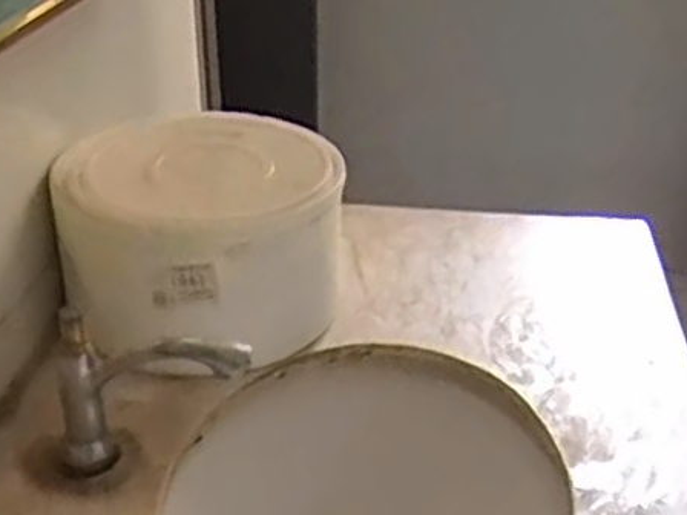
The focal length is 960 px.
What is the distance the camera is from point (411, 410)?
2.896 feet

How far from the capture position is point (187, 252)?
788 millimetres

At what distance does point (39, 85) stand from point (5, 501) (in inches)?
16.45

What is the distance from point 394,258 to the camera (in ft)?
3.462

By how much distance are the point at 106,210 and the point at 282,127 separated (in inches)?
8.63

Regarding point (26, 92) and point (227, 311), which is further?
point (26, 92)

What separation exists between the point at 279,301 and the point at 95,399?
0.184 metres

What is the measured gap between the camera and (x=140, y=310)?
32.21 inches

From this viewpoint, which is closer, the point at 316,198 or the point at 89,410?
the point at 89,410

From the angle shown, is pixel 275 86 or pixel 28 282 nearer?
pixel 28 282

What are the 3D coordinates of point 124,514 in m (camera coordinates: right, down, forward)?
(-0.159, 0.187, 0.705)

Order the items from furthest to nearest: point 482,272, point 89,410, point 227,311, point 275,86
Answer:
point 275,86 → point 482,272 → point 227,311 → point 89,410

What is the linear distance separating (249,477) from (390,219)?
36.2cm

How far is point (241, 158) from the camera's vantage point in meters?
0.898

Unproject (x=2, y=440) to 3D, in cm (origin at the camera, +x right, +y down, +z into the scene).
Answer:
(-27.2, 14.6, 77.7)

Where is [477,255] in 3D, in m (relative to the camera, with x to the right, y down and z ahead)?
(0.147, -0.003, 1.047)

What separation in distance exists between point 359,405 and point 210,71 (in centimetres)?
69.5

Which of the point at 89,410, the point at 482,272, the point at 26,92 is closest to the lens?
the point at 89,410

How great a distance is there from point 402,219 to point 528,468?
15.18 inches

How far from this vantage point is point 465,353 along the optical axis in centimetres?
88.7

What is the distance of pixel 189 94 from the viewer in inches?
53.33

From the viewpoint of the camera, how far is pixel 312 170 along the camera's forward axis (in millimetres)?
862

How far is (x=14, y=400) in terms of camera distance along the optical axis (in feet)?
2.662
